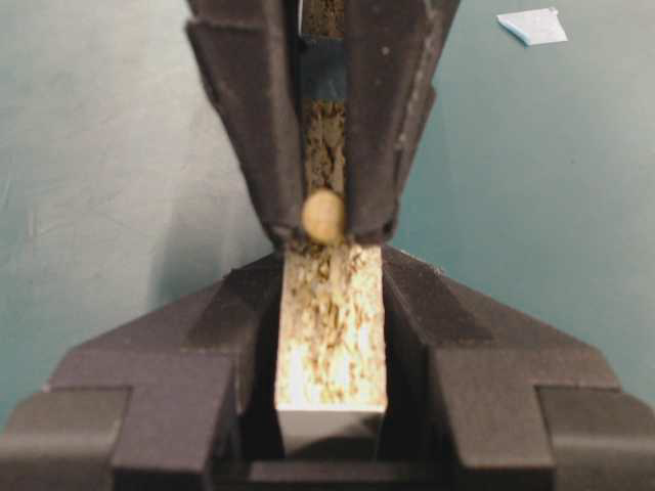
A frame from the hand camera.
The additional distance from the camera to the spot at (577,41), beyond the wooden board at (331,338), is 10.4 cm.
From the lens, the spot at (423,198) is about 18.5 cm away.
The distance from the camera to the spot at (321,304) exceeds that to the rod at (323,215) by 2.6 cm.
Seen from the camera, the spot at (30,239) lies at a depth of 18.5 cm.
